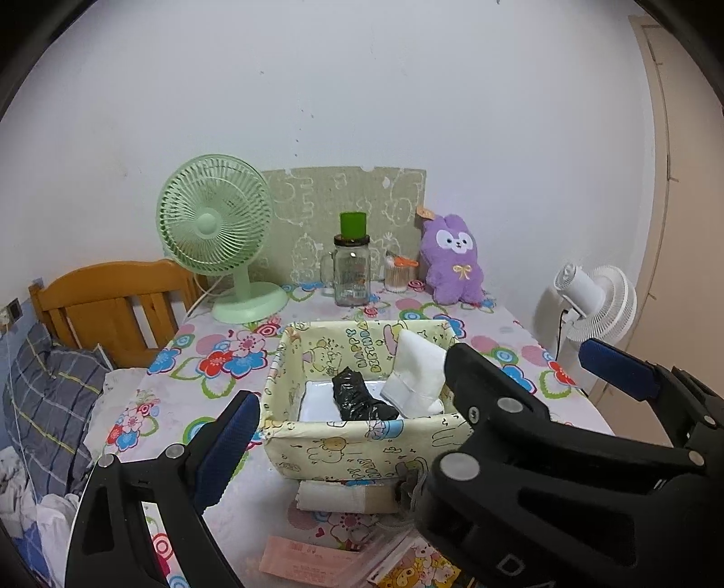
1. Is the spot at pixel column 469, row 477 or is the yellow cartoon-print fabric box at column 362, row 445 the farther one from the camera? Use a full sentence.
Comparing the spot at pixel column 469, row 477 with the yellow cartoon-print fabric box at column 362, row 445, the object at greater depth is the yellow cartoon-print fabric box at column 362, row 445.
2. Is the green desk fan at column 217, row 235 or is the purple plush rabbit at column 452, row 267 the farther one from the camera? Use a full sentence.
Comparing the green desk fan at column 217, row 235 with the purple plush rabbit at column 452, row 267, the object at greater depth is the purple plush rabbit.
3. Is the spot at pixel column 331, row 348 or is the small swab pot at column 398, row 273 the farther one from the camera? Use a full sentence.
Comparing the spot at pixel column 331, row 348 with the small swab pot at column 398, row 273, the object at greater depth is the small swab pot at column 398, row 273.
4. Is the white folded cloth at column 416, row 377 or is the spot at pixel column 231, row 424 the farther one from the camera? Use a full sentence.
Comparing the white folded cloth at column 416, row 377 with the spot at pixel column 231, row 424, the object at greater depth is the white folded cloth at column 416, row 377.
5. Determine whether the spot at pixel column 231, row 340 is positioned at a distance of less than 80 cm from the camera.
Yes.
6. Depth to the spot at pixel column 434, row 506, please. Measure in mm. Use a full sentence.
From the viewpoint of this photo, the spot at pixel column 434, row 506 is 42 mm away.
